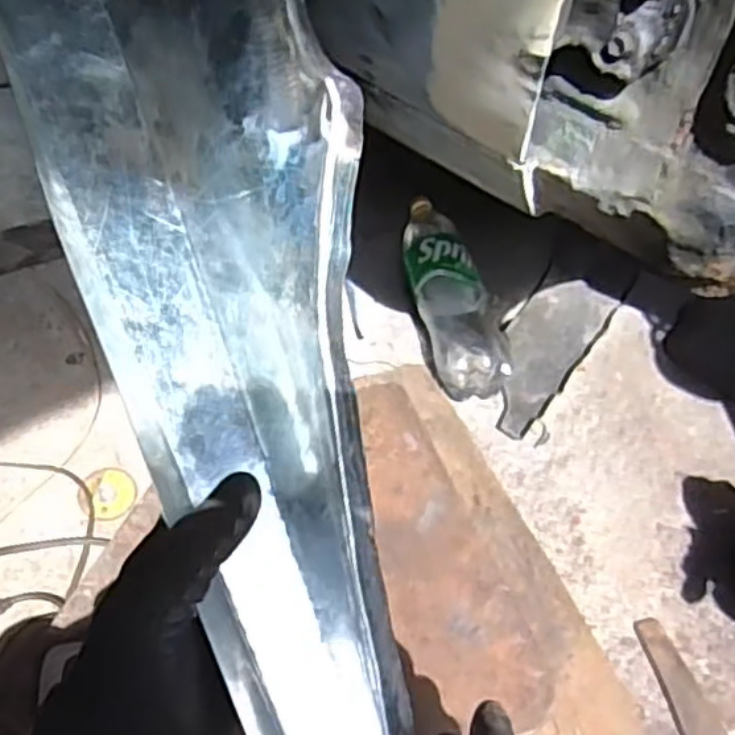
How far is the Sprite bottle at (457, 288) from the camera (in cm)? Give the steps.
Edge pixels: (421, 199), (481, 399)
Actual size ≈ 28.4 cm
Size in the image = √((481 − 421)² + (399 − 199)²) = 209 px
Focal length ≈ 800 px
Distance from the camera = focal length × actual size ÷ size in the image = 800 × 28.4 ÷ 209 = 108.7 cm
